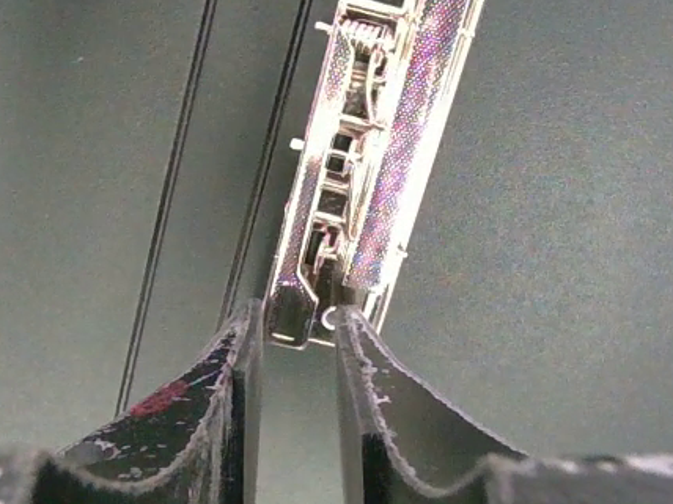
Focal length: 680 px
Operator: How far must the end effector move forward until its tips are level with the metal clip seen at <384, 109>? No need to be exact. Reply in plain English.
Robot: Moving straight along its axis, the tool tip reaches the level of the metal clip seen at <384, 109> after 0.03m.
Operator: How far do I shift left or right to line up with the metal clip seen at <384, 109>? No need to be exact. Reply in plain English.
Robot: The horizontal offset in the image from the tool tip to the metal clip seen at <384, 109> is 0.02m to the right.
